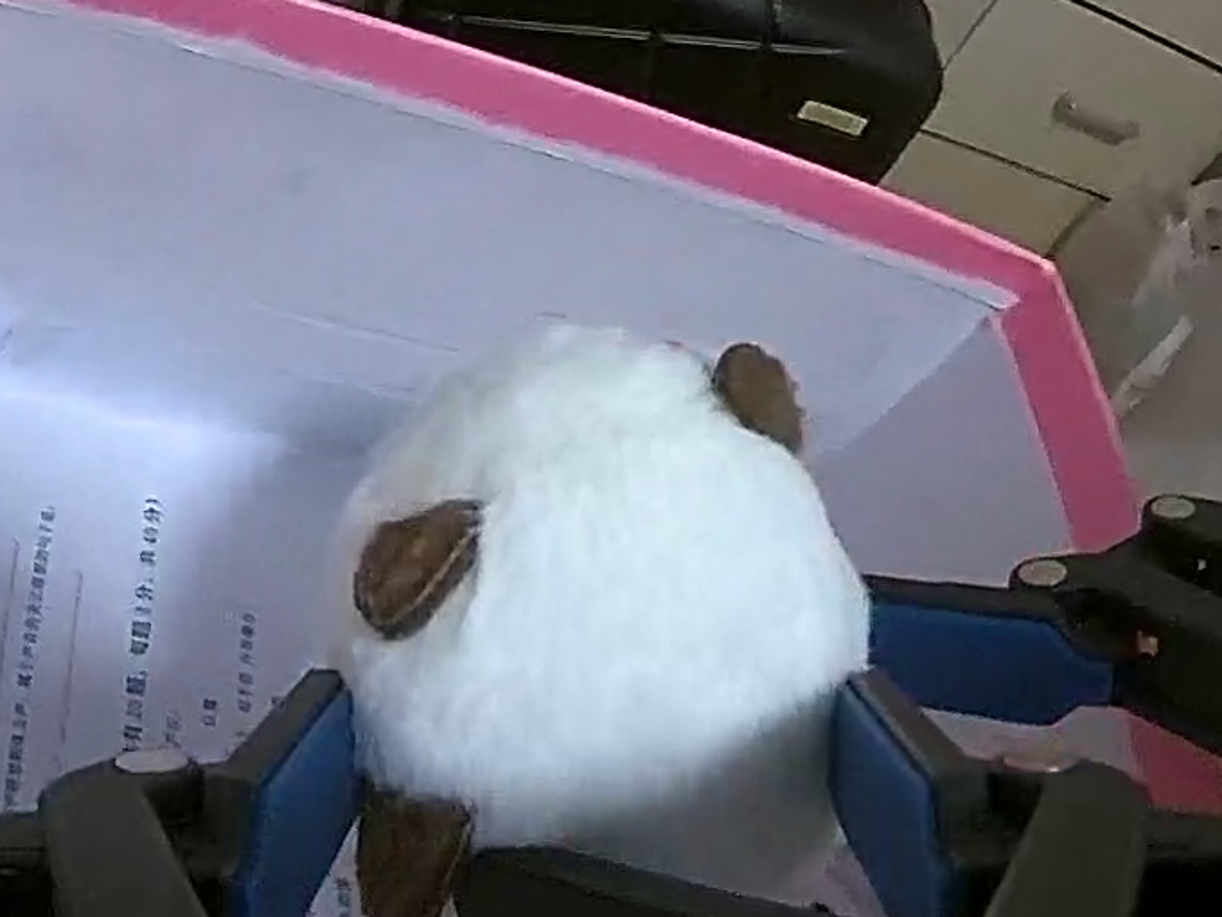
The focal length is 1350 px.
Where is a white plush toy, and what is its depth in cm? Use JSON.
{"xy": [608, 621], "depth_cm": 13.5}
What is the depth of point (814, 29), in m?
0.797
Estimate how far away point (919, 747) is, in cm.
11.8
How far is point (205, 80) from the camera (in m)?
0.200
